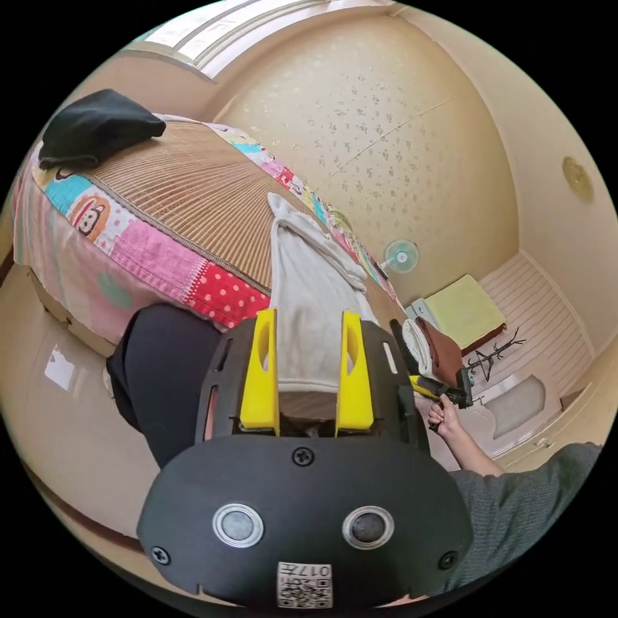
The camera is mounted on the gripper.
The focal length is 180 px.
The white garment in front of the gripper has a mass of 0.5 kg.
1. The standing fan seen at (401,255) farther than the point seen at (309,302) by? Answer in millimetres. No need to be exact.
About 1208 millimetres.
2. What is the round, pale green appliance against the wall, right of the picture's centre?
Fan
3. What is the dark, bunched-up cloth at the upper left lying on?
The bed
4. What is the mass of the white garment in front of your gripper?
The white garment has a mass of 0.5 kg.
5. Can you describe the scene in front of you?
You are in a bedroom, facing a bed with a colourful patchwork cover and a brown slatted mat on top. A white garment lies in front of your yellow jaws, and a dark piece of clothing is at the far left of the bed. A person's arm reaches in from the right, with a patterned wall and a window in the background.
